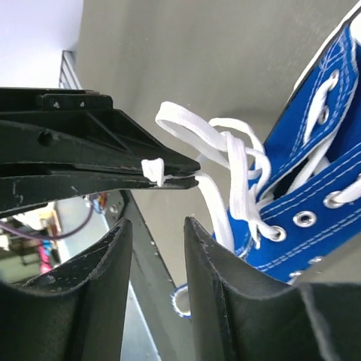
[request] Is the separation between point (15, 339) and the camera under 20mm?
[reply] no
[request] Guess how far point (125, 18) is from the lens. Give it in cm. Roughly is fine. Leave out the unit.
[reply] 39
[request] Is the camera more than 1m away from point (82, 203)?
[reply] no
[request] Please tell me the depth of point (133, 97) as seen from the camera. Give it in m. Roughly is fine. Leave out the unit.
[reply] 0.40
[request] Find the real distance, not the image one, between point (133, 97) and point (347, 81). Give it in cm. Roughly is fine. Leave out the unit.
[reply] 30
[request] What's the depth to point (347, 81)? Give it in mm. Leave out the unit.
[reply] 138
